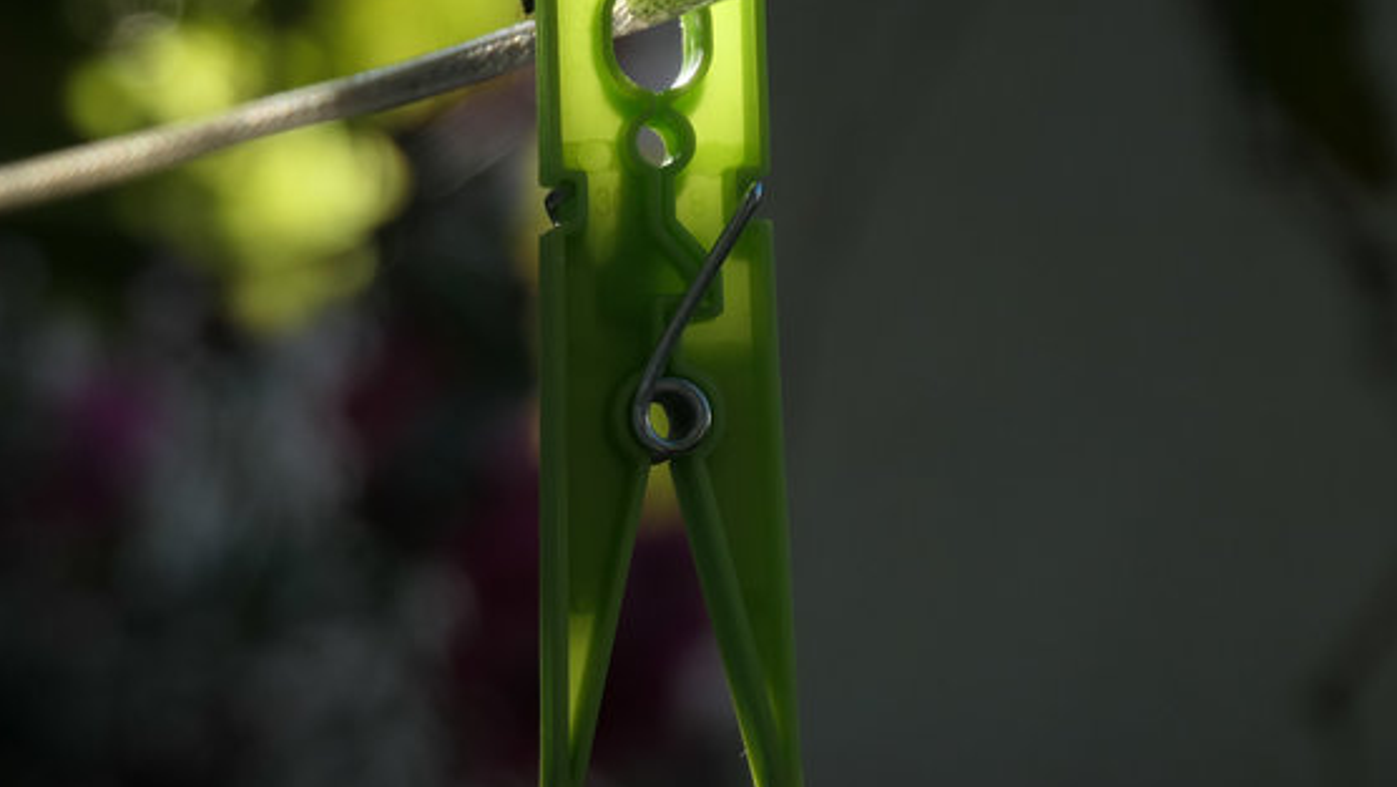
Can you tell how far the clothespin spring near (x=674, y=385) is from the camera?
It's 17.7 cm away.

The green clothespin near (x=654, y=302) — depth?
It's 17.9 cm away.

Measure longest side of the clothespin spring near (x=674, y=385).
Maybe 2.1 cm.

